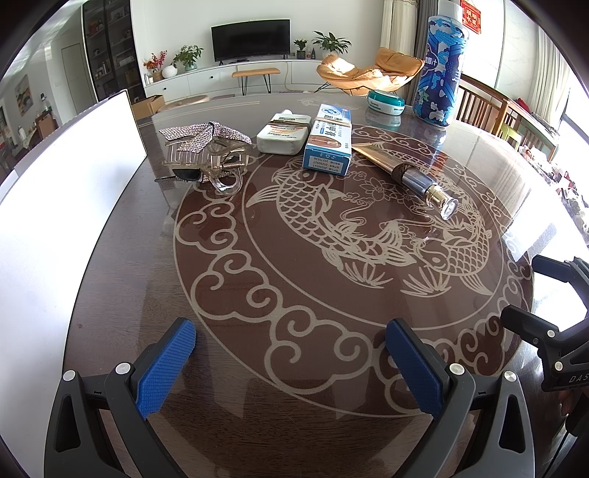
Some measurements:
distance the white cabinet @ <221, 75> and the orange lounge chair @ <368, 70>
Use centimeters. Roughly 171.2 cm in a straight line.
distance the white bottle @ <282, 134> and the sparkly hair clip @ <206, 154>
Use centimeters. Roughly 9.8 cm in a straight line.
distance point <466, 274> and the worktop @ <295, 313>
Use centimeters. Roughly 13.5 cm in a straight line.
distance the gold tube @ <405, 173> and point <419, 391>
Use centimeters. Roughly 17.5 cm in a straight line.
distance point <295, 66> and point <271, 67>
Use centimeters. Roughly 26.7 cm in a straight line.
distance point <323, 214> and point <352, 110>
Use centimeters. Roughly 28.1 cm in a straight line.
